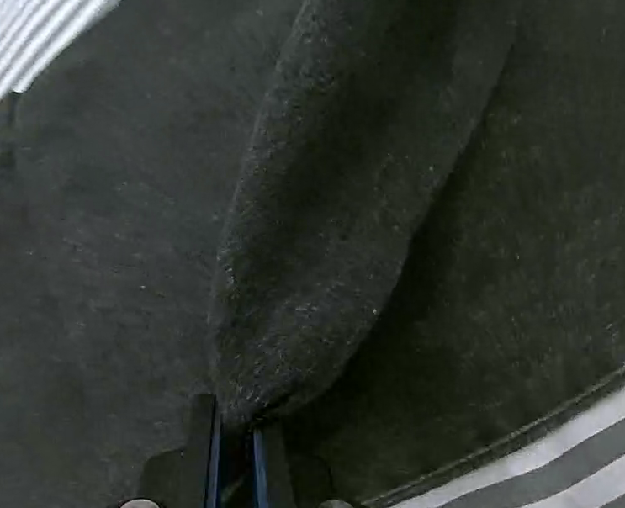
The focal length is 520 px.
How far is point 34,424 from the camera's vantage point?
6.75 inches

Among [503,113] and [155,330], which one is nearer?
[503,113]

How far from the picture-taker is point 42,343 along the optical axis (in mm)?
176

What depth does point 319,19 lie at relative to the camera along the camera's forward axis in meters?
0.13

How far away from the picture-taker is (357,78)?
0.13m

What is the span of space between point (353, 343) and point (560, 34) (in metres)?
0.10

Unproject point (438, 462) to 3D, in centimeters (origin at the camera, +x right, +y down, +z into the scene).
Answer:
(3.1, 4.8, 11.4)

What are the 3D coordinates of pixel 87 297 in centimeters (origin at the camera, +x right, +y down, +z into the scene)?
(-7.8, 1.5, 16.9)

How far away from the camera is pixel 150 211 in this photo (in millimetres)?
163

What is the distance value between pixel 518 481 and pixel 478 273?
49 mm

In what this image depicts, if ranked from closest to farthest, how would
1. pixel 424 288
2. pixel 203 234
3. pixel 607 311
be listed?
pixel 607 311 → pixel 424 288 → pixel 203 234

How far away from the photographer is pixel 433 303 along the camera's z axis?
121mm

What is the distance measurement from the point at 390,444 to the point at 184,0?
0.539 feet

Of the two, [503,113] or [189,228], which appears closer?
[503,113]

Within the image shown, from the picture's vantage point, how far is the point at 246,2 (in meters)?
0.16

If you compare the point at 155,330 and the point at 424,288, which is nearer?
the point at 424,288

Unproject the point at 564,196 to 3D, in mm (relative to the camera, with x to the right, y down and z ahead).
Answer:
(59, -14, 111)

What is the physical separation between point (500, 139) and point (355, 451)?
3.32 inches

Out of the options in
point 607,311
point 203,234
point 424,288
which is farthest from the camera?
point 203,234

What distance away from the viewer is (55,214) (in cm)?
18.3

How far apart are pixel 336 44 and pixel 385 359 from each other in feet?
0.26

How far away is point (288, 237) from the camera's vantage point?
0.429 feet

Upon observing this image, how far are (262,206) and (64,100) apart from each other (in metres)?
0.12
